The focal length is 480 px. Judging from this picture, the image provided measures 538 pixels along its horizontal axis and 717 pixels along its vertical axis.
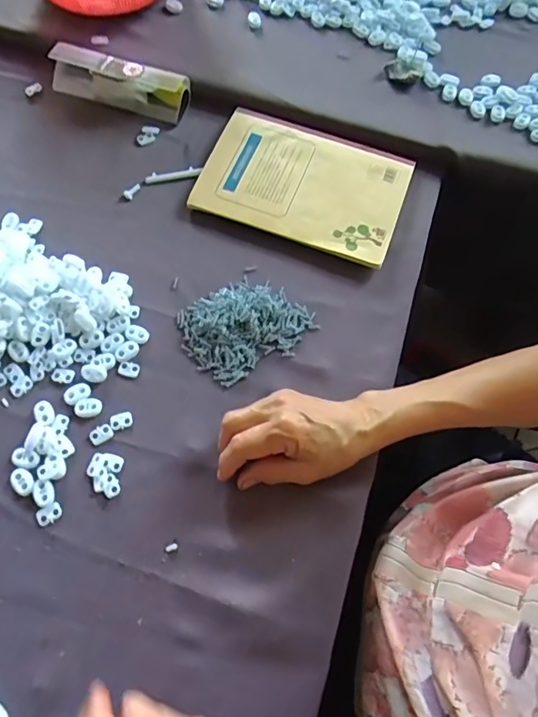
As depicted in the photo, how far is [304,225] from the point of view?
482 mm

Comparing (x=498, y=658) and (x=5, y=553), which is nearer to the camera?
(x=498, y=658)

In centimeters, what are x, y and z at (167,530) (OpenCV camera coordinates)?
(-8.1, 13.8, 38.2)

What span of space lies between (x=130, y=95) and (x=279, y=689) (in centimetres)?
58.6

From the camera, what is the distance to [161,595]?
36.4cm

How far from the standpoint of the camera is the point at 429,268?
729mm

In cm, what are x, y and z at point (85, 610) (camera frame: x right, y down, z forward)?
(-13.8, 18.9, 35.9)

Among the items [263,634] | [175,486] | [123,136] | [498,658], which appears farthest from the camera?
[123,136]

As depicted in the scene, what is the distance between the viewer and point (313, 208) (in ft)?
1.613

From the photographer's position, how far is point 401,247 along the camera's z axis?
0.485m

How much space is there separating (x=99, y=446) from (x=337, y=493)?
204mm

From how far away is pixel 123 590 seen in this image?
1.196ft

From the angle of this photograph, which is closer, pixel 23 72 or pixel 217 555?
pixel 217 555

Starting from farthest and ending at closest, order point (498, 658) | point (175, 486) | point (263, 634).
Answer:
1. point (175, 486)
2. point (263, 634)
3. point (498, 658)

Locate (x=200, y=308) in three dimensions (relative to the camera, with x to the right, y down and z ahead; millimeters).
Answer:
(-65, -47, 449)

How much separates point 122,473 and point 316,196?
333mm

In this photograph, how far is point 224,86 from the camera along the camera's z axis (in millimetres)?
554

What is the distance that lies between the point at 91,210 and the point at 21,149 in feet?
0.382

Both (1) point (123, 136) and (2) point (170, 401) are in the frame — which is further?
(1) point (123, 136)

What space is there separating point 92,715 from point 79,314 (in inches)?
11.84

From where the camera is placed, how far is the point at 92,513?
1.265ft

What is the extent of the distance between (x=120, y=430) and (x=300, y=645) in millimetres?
220

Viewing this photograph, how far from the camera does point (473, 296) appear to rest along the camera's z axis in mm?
748
